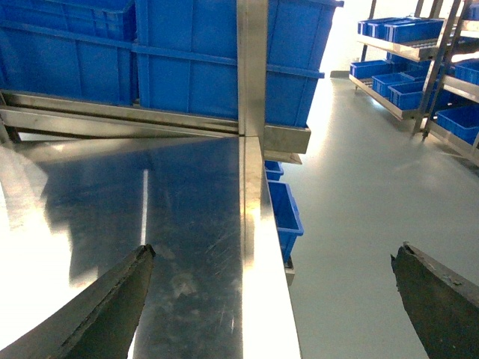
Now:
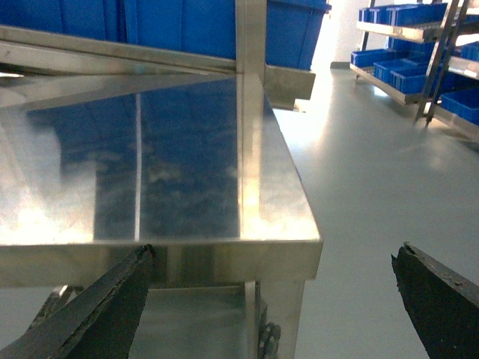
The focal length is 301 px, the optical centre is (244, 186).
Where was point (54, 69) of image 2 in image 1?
[75, 132]
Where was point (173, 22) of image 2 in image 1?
[181, 87]
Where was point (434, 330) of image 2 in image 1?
on the gripper
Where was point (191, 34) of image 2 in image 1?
[198, 98]
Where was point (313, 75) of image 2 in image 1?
[309, 132]
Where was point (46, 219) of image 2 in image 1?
hidden
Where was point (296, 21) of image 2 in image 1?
[292, 86]
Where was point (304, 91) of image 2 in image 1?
[301, 147]
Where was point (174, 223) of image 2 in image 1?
[195, 347]
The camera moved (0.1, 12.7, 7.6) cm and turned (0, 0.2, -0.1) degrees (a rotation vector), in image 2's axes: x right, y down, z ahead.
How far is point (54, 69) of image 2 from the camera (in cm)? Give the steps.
In image 1: (75, 132)
Lens distortion: small
Without the rotation = (75, 132) rotated by (0, -0.2, 0.1) degrees = (74, 132)
Parallax in y = 132 − 69 = 63 px
Pixels from centre = 132 − 186 = -54 px
Depth = (focal length × move down − pixels from centre × move ahead) ÷ parallax = (301 × 12.7 − (-54) × 7.6) ÷ 63 = (3822.7 − (-410.4)) ÷ 63 = 4233.1 ÷ 63 = 67.2 cm
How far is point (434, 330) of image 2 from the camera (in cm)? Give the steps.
In image 1: it moves with the camera, so can't triangulate
Depth ≈ 8.2 cm
